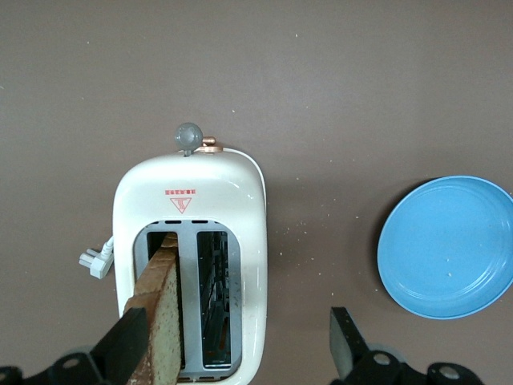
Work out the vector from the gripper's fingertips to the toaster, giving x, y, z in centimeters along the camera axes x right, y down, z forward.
-3.6, -6.5, 8.2
